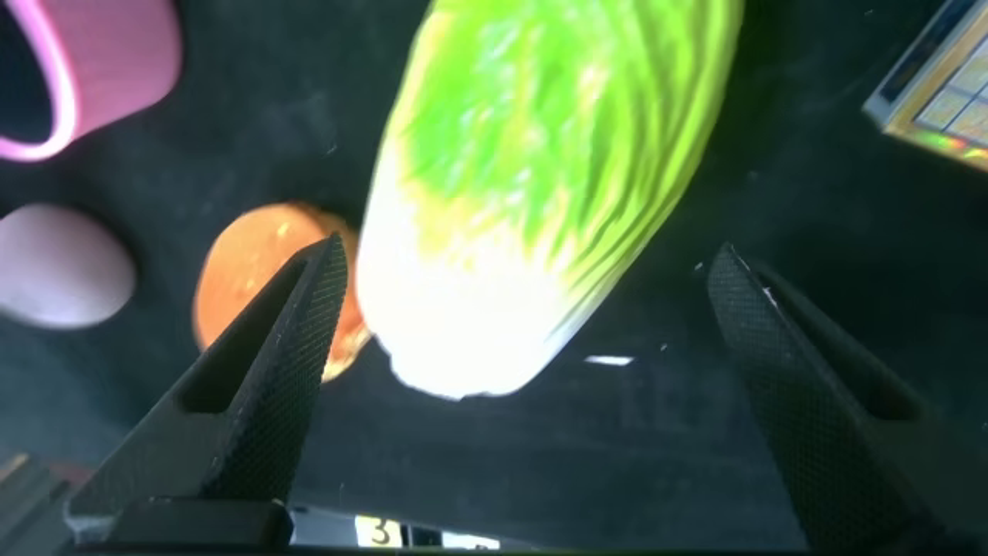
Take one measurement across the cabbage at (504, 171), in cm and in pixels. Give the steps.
Actual size ~ 8.2 cm
Endpoints: (385, 136), (664, 220)
Size in pixels = sqrt((664 - 385)**2 + (220 - 136)**2) = 291 px
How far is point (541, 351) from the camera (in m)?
0.160
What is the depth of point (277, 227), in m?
0.204
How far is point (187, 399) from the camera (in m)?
0.081
